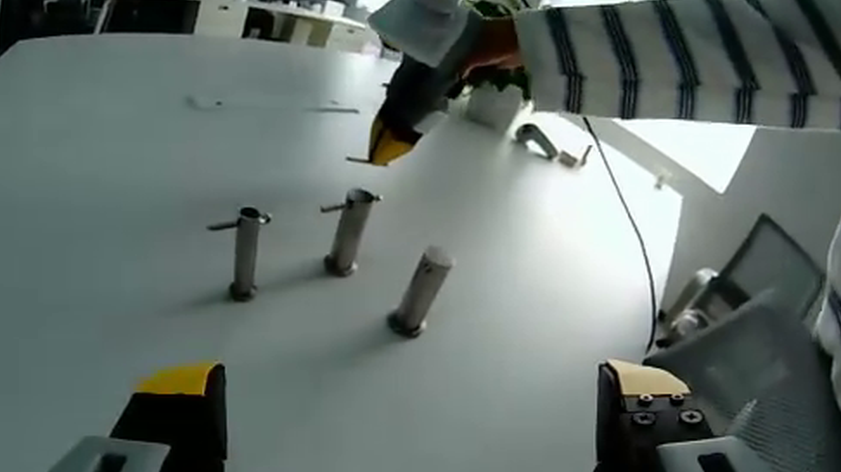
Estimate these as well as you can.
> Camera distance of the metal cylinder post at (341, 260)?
267 millimetres
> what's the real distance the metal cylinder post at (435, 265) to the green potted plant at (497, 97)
753 millimetres
